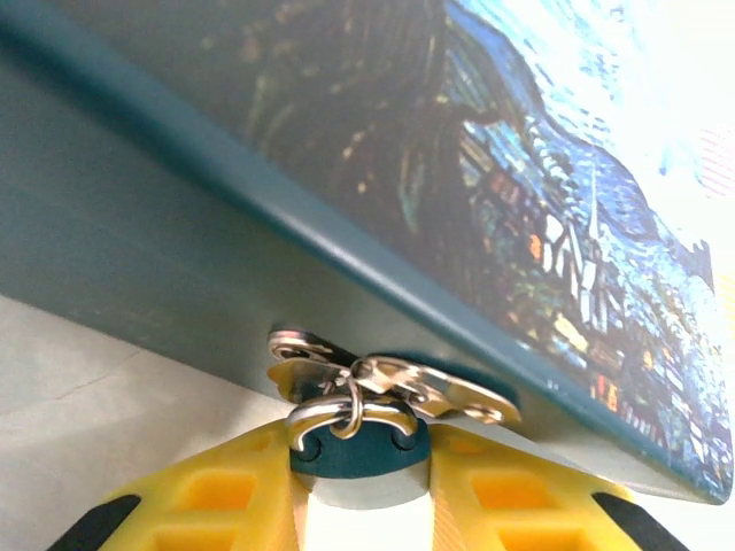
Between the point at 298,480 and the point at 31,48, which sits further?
the point at 298,480

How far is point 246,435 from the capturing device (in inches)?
3.20

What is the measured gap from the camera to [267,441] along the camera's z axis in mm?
80

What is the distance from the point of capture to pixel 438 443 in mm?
79

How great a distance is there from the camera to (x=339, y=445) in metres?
0.08

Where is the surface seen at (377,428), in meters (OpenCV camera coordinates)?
(0.003, 0.026, 0.077)

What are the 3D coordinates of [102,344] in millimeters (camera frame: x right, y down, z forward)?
(-53, 14, 92)

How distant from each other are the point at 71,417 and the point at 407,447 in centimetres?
6.4

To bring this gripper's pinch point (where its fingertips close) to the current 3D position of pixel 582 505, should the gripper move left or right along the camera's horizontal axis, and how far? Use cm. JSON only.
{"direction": "right", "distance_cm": 2.9}

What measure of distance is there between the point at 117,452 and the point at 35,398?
19 mm

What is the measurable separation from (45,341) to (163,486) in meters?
0.04

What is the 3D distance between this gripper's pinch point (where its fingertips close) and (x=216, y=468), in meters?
0.03

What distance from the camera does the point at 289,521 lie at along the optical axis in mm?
67

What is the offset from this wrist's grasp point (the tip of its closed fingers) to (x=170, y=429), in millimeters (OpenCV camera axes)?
(-42, -2, 4)

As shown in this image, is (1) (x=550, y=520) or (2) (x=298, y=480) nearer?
(1) (x=550, y=520)

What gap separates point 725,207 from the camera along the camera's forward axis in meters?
0.52

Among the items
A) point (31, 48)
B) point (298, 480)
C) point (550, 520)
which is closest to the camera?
point (31, 48)

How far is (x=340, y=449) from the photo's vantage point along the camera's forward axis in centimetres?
7.5

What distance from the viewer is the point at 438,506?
0.07 meters

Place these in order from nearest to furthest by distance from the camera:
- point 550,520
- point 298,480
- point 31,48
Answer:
1. point 31,48
2. point 550,520
3. point 298,480

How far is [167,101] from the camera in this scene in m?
0.03

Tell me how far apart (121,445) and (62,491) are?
1.2 centimetres

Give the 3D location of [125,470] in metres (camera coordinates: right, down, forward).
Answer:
(-0.047, 0.039, 0.090)

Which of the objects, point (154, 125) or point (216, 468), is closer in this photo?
point (154, 125)

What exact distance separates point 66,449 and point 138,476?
1.5cm

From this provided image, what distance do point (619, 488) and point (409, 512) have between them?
0.294ft
